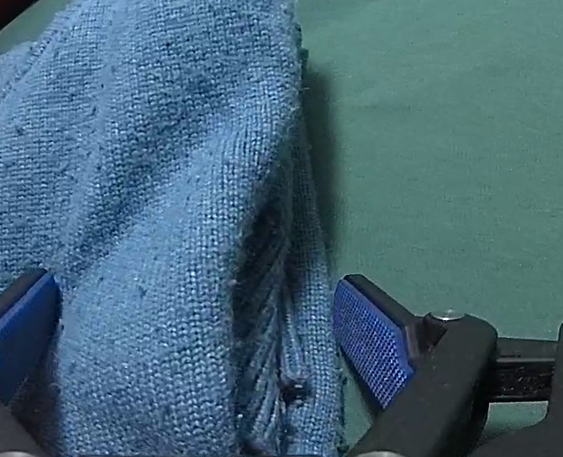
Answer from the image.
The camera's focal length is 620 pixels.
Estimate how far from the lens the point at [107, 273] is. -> Approximately 13.1 centimeters.
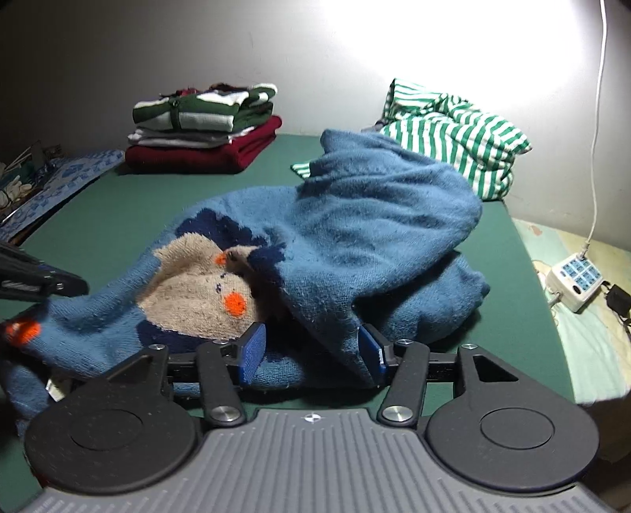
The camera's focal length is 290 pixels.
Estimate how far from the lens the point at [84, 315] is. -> Approximately 15.9 centimeters.
